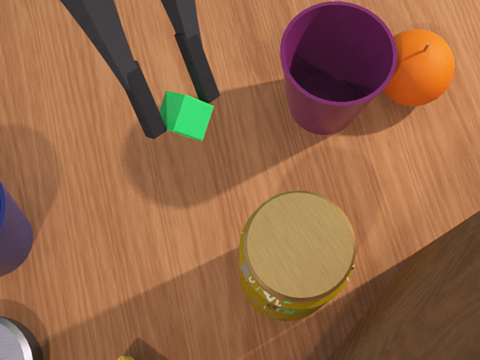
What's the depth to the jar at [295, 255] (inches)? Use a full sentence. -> The camera is separated from the jar at [295, 255] by 14.2 inches.
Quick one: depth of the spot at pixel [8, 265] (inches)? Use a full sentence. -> The estimated depth of the spot at pixel [8, 265] from the camera is 18.3 inches.
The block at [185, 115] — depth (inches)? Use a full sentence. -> The block at [185, 115] is at a depth of 11.9 inches.
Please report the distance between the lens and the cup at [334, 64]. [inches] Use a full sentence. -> In this image, the depth of the cup at [334, 64] is roughly 20.5 inches.
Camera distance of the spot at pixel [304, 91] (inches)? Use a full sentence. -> Measured from the camera, the spot at pixel [304, 91] is 17.2 inches away.
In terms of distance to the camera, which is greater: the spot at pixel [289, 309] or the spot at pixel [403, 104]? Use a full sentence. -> As for the spot at pixel [289, 309] and the spot at pixel [403, 104], the farther away is the spot at pixel [403, 104].
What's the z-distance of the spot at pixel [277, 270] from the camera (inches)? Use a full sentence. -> The spot at pixel [277, 270] has a depth from the camera of 14.1 inches.
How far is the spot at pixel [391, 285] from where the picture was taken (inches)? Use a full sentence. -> The distance between the lens and the spot at pixel [391, 285] is 18.2 inches.
